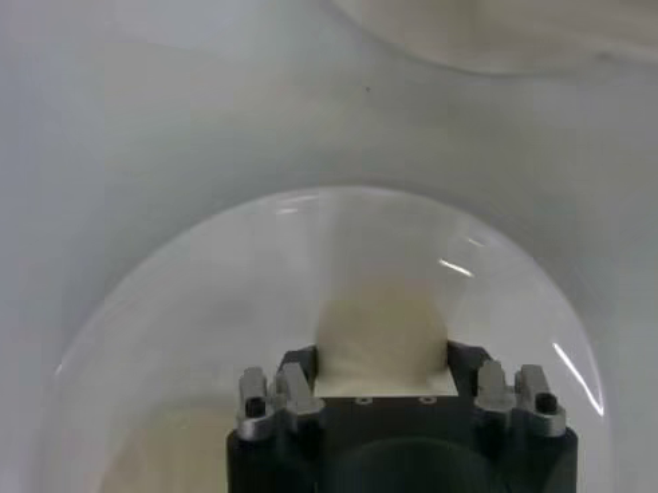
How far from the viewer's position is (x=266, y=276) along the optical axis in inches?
9.20

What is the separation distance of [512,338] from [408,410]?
125mm

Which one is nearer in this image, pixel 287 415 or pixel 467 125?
pixel 287 415

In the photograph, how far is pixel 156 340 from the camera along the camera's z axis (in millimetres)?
229

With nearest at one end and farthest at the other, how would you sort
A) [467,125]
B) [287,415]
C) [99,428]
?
[287,415]
[99,428]
[467,125]

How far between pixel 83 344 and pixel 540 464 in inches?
7.98

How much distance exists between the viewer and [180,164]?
0.790ft

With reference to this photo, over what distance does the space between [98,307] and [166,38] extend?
145 mm

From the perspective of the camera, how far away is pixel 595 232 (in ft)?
0.875

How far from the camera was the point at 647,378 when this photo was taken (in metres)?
0.272

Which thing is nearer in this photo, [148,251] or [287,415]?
[287,415]

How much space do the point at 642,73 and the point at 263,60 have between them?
0.239 m

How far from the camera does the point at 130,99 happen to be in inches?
9.36

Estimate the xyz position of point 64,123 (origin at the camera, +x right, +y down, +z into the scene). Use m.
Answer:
(-0.133, -0.062, 0.235)

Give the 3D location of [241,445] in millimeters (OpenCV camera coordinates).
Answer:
(-28, 64, 143)

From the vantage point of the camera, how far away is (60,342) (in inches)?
9.29

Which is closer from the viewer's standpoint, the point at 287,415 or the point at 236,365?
the point at 287,415

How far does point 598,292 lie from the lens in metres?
0.267

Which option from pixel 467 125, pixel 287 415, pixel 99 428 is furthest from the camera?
pixel 467 125

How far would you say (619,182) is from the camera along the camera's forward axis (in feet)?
0.879

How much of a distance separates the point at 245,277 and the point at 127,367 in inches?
2.87

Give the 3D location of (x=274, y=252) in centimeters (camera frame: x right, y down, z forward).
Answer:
(-2.8, 0.3, 23.0)

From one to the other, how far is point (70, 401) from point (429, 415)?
0.575 ft
